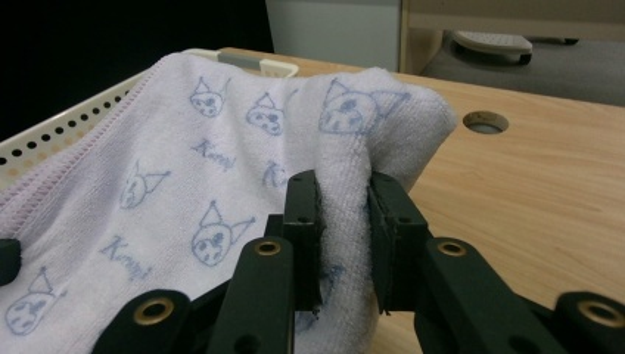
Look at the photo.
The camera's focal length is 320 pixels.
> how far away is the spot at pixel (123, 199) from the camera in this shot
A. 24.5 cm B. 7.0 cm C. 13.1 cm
C
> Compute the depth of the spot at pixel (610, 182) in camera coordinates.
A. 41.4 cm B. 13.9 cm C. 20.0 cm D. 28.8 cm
D
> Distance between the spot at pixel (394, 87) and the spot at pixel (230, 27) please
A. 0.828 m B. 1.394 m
B
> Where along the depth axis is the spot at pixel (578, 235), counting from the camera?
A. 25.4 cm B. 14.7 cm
A
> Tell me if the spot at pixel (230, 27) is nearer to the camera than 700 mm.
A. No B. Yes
A
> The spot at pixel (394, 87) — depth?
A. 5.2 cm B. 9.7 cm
B
